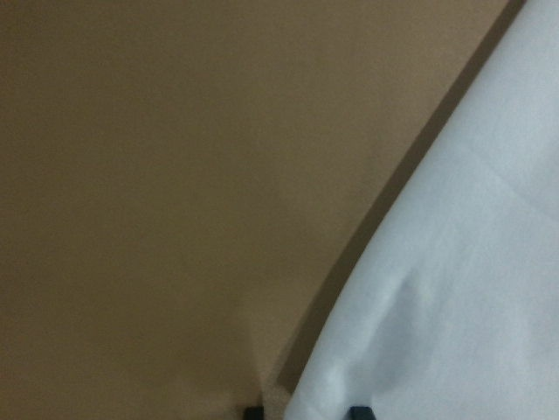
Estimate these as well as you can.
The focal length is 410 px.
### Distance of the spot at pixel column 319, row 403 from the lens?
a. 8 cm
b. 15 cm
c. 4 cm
b

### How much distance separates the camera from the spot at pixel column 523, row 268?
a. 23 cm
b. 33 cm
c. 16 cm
c

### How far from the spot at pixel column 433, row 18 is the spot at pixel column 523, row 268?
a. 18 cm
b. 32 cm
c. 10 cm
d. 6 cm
c

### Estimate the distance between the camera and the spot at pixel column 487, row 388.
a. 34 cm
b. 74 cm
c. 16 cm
c

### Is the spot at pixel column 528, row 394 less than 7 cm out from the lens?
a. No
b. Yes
a

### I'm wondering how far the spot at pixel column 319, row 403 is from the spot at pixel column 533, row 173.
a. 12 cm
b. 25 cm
a

